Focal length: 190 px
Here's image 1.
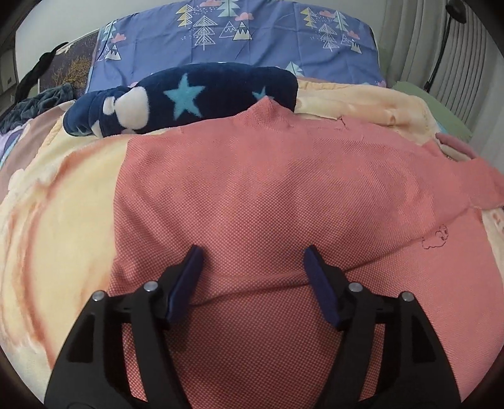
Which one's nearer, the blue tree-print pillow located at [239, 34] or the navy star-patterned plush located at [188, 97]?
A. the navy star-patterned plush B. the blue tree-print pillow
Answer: A. the navy star-patterned plush
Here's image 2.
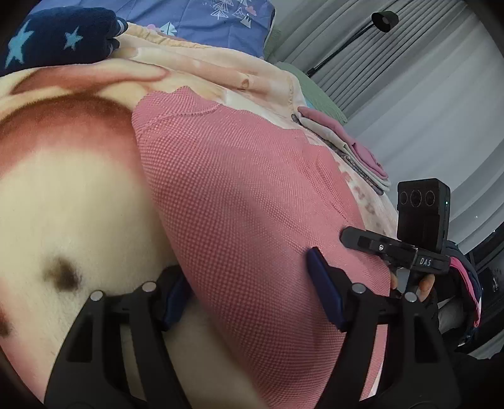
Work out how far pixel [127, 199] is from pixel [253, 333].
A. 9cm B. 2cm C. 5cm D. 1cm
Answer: A. 9cm
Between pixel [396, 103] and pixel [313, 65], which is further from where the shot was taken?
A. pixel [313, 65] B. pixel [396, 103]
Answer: A. pixel [313, 65]
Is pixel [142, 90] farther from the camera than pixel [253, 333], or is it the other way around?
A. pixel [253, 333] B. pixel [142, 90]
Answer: B. pixel [142, 90]
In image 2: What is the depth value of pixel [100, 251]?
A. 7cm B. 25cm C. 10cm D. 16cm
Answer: A. 7cm
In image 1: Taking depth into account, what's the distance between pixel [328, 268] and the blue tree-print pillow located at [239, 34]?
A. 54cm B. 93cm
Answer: B. 93cm
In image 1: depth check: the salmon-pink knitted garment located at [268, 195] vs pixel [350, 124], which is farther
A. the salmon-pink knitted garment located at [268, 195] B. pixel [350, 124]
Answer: B. pixel [350, 124]
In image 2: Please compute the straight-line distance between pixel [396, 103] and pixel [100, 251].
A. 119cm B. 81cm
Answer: A. 119cm
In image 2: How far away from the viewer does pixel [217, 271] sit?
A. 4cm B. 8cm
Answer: B. 8cm
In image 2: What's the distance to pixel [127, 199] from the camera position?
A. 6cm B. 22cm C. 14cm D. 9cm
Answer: D. 9cm
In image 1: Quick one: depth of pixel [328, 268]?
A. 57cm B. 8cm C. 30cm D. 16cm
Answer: B. 8cm
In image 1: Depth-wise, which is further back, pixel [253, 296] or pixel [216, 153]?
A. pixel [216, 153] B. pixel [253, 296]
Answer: A. pixel [216, 153]
